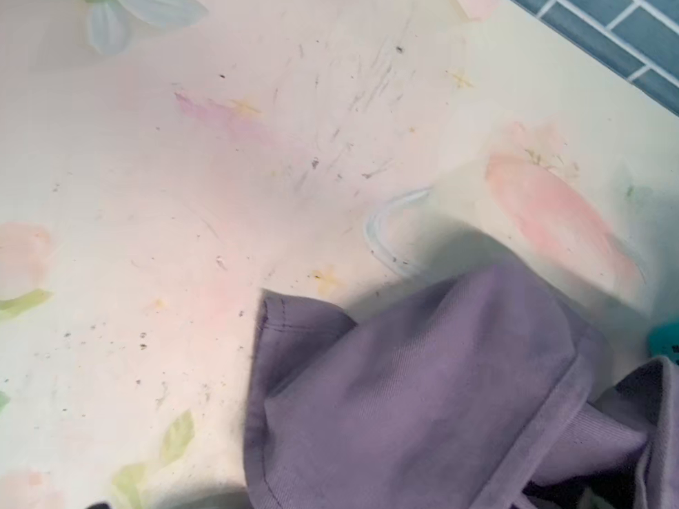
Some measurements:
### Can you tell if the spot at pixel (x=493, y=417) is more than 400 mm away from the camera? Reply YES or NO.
NO.

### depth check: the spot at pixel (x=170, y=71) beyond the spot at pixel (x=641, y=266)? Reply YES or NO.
NO.

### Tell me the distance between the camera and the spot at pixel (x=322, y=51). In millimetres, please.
Roughly 374 mm.

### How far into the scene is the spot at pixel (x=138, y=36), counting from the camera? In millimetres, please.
Roughly 329 mm.

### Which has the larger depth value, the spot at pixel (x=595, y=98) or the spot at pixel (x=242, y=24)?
The spot at pixel (x=595, y=98).

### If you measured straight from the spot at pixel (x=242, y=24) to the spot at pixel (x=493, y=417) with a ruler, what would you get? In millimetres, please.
Roughly 315 mm.

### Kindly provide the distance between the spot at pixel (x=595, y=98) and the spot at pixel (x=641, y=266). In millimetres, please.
Roughly 162 mm.

